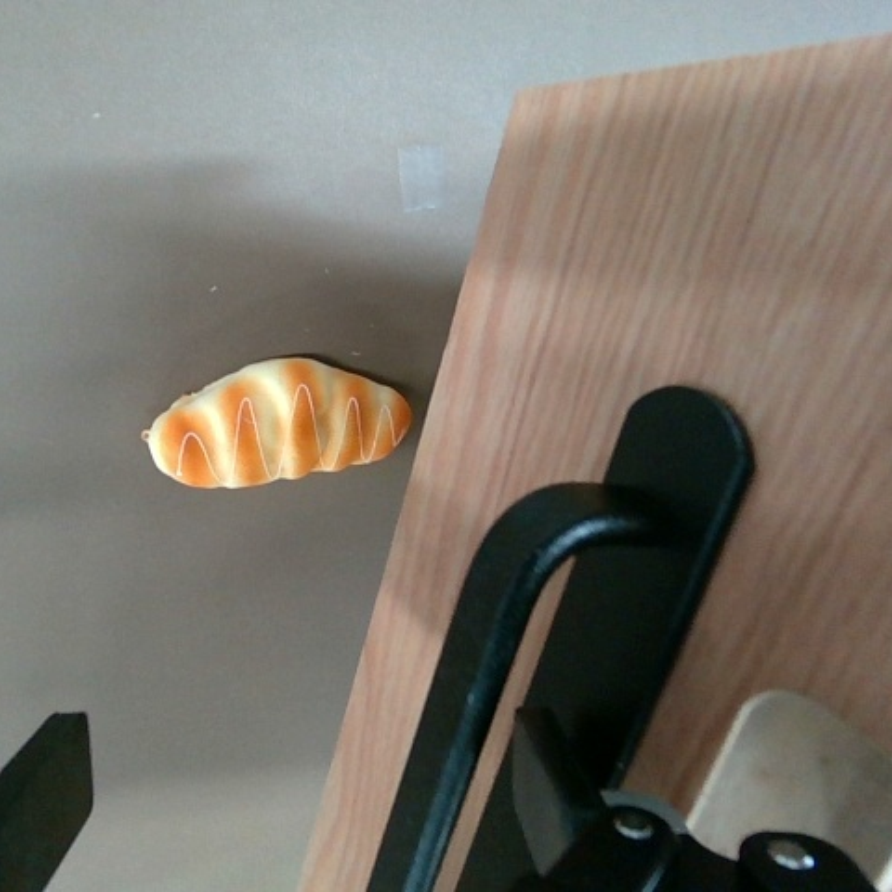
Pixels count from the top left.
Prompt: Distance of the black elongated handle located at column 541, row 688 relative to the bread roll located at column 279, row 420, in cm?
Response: It's about 21.6 centimeters.

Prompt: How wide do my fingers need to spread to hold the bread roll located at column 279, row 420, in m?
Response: Best guess: 0.061 meters.

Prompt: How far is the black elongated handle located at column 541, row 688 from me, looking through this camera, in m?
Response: About 0.155 meters.

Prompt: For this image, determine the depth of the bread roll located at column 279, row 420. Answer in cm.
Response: 34.6 centimeters from the camera.

